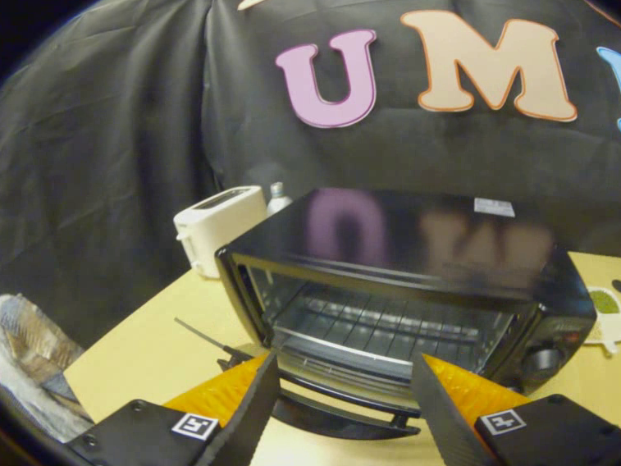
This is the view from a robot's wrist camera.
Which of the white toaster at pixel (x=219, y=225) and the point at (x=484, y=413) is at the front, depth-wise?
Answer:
point at (x=484, y=413)
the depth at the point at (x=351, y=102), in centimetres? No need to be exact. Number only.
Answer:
57
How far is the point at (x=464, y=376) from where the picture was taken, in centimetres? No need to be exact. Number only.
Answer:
9
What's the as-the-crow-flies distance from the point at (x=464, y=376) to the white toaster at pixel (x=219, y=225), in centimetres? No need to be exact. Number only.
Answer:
50
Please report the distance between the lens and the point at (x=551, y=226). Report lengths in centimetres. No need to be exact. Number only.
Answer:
42
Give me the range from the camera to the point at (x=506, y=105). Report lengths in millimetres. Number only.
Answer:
374
